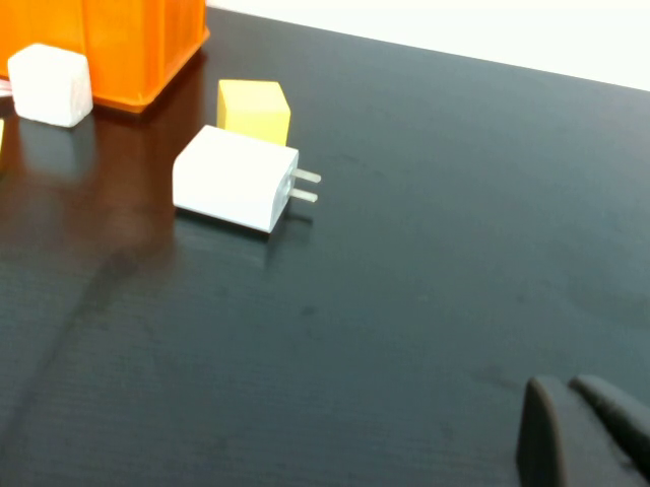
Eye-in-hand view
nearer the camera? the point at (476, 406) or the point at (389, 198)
point at (476, 406)
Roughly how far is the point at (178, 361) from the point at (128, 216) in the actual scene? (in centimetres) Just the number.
9.8
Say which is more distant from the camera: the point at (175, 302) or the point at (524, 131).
point at (524, 131)
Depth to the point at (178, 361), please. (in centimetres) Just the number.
25.2
